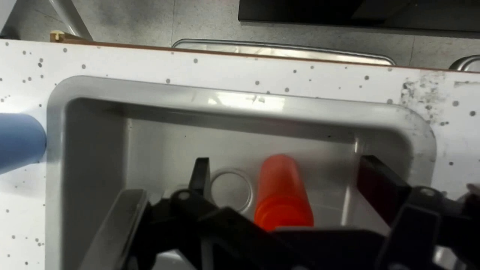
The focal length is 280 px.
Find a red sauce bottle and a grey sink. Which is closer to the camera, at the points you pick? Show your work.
Red sauce bottle: pixel (283, 191), depth: about 14.3 cm
Grey sink: pixel (157, 93), depth: about 16.9 cm
Depths: 14.3 < 16.9
Closer: red sauce bottle
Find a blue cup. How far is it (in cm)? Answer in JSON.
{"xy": [18, 140], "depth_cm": 17.6}
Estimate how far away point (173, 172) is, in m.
0.231
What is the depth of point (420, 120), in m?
0.141
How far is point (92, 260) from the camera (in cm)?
8.0
